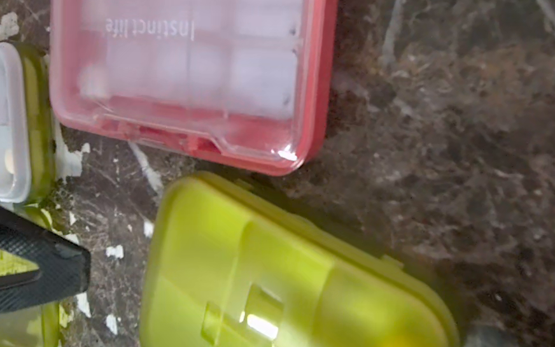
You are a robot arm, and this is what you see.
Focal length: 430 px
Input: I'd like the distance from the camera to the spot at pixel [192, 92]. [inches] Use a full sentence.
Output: From where the picture was taken, the spot at pixel [192, 92] is about 5.9 in away.
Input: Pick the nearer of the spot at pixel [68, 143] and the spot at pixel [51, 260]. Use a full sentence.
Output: Weighing the spot at pixel [68, 143] against the spot at pixel [51, 260] for camera distance, the nearer is the spot at pixel [51, 260].
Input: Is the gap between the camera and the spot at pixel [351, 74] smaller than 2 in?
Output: Nope
